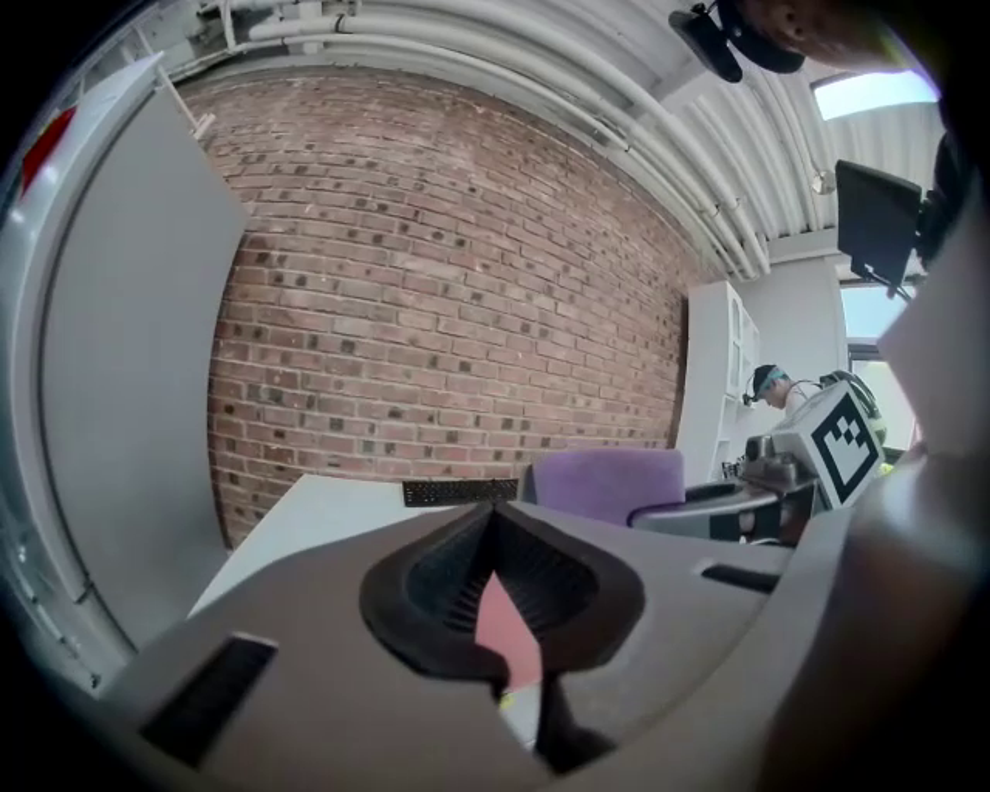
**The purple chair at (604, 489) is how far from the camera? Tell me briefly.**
Approximately 15.5 centimetres.

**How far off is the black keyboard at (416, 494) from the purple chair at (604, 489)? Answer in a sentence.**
It's about 58.5 centimetres.

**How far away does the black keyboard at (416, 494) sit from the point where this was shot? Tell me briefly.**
Approximately 61.2 centimetres.

